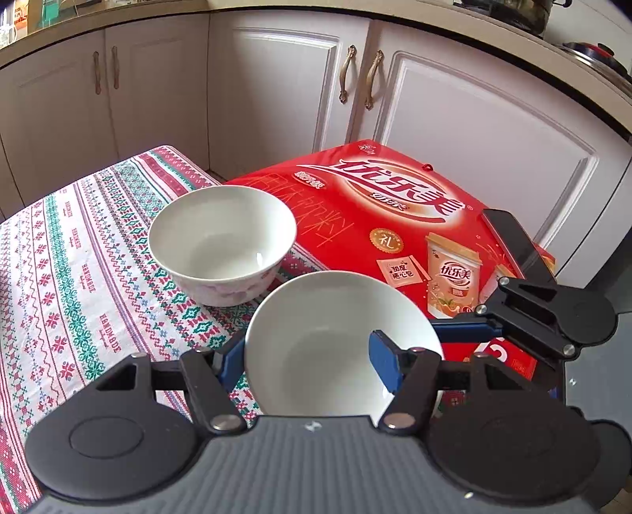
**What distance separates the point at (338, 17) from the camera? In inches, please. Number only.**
18.7

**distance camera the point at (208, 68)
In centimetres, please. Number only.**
83.5

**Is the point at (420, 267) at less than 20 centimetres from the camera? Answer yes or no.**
no

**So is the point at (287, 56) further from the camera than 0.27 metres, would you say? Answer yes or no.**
yes

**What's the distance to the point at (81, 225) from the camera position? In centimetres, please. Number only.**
25.7

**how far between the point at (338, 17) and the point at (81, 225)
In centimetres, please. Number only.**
63.3

